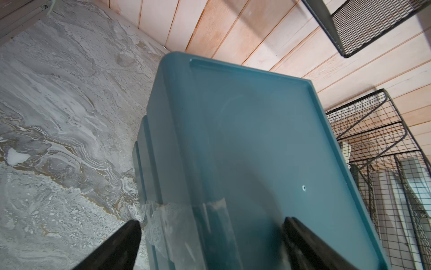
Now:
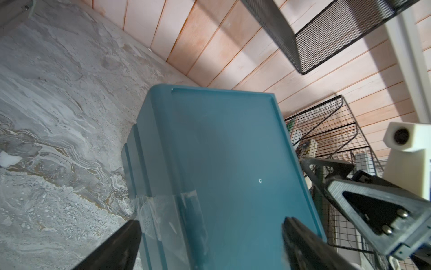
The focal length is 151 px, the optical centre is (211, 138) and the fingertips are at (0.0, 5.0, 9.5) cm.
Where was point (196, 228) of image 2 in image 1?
[227, 258]
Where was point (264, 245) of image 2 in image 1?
out of view
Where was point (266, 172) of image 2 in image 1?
[309, 178]
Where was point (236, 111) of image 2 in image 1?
[269, 98]
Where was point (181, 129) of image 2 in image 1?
[202, 113]
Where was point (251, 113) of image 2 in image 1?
[287, 102]
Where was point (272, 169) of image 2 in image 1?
[317, 173]
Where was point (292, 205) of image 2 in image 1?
[345, 222]
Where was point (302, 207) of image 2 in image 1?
[356, 226]
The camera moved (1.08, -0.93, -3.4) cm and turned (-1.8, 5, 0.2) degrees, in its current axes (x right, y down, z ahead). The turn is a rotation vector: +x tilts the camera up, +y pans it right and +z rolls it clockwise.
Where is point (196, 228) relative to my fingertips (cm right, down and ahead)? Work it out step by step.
Match in image 1: (227, 258)
Lens distortion: small
With the camera's turn undone = (227, 258) rotated by (1.8, -5, -0.2) degrees = (214, 250)
Parallax in y = 250 − 228 = 22 px
Pixels from centre = 250 − 138 = 112 px
Depth = (focal length × move down − pixels from centre × move ahead) ÷ parallax = (151 × (-0.93) − 112 × (-3.4)) ÷ 22 = (-140.43 − (-380.8)) ÷ 22 = 240.37 ÷ 22 = 10.9 cm
Right of the camera ≈ -1.1 cm
Down from the camera ≈ 6.0 cm
From the fingertips = (right, down, depth) − fingertips = (-1.1, 6.0, 10.9) − (0.0, 5.0, 9.5) = (-1.1, 1.0, 1.4) cm
Between the fingers? maybe
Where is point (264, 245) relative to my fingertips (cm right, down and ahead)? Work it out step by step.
Match in image 1: out of view, so can't triangulate
Depth ≈ 13.7 cm
Right of the camera ≈ 4.8 cm
Down from the camera ≈ 9.1 cm
From the fingertips = (right, down, depth) − fingertips = (4.8, 9.1, 13.7) − (0.0, 5.0, 9.5) = (4.8, 4.1, 4.2) cm
Between the fingers? no
